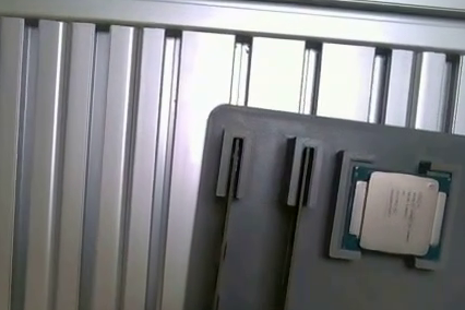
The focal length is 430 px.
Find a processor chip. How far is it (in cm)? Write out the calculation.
Position in the image: (400, 207)
Edges: (394, 252), (406, 173)
Span in the image = sqrt((406 - 394)^2 + (252 - 173)^2) = 80 px
True span ≈ 4.2 cm
Depth = focal length * true span / span in the image = 430 * 4.2 / 80 = 22.6 cm
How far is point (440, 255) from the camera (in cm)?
23.1
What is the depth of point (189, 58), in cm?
24.0
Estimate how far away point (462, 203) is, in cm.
23.9
